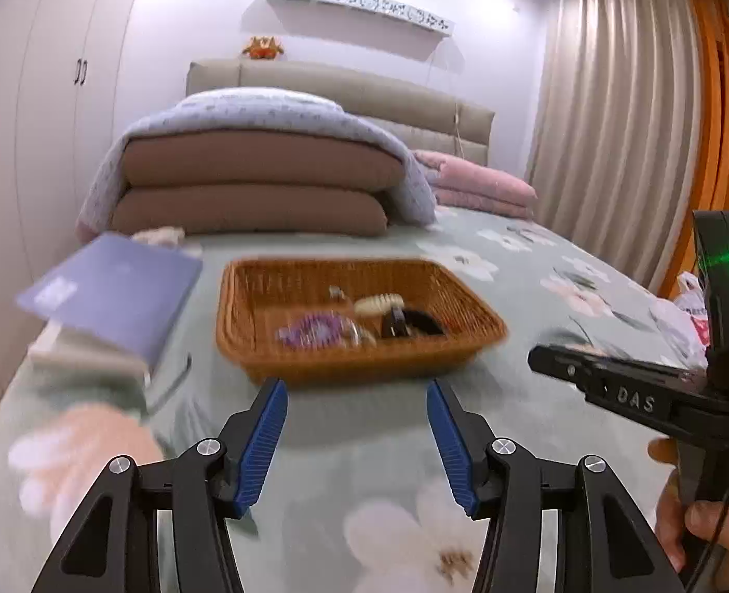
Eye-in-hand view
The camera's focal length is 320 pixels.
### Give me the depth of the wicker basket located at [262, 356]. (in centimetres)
approximately 23.3 centimetres

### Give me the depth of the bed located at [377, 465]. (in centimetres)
approximately 22.9 centimetres

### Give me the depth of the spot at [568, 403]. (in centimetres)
approximately 31.9 centimetres

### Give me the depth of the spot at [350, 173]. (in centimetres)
approximately 68.4 centimetres

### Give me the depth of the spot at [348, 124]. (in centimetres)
approximately 63.6 centimetres

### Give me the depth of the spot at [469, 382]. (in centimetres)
approximately 33.7 centimetres

